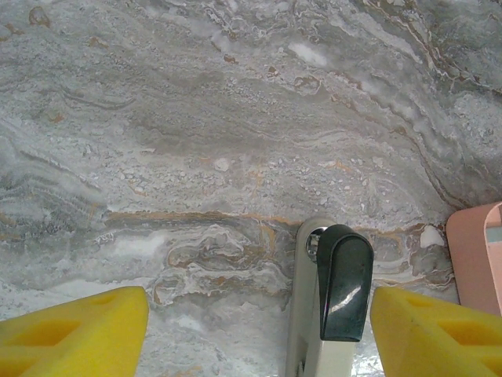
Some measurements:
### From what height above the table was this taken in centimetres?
22.8

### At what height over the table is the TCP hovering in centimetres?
13.4

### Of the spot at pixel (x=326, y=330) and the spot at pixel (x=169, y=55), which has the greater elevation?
spot at pixel (x=326, y=330)

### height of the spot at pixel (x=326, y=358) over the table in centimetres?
4.7

